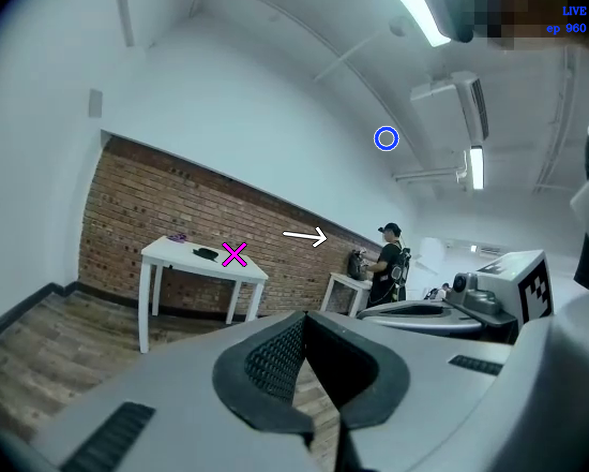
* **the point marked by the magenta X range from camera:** 1.50 metres
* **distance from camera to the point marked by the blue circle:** 2.27 metres
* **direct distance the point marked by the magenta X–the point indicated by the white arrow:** 1.19 metres
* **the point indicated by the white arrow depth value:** 2.16 metres
